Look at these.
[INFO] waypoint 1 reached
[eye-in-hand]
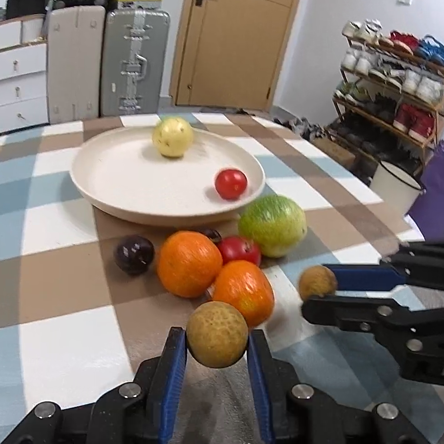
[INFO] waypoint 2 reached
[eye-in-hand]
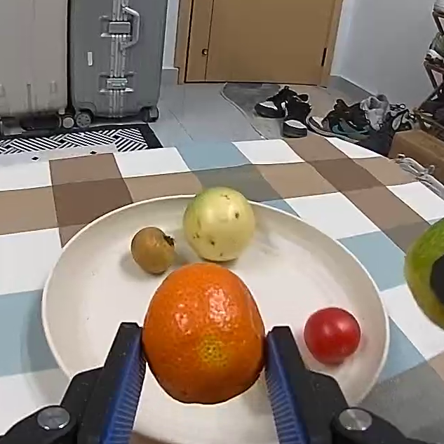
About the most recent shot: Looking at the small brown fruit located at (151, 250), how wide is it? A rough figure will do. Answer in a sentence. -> Width-wise, the small brown fruit located at (151, 250) comes in at 4 cm.
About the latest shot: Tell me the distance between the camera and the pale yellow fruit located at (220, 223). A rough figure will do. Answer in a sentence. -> Looking through the camera, the pale yellow fruit located at (220, 223) is about 35 cm away.
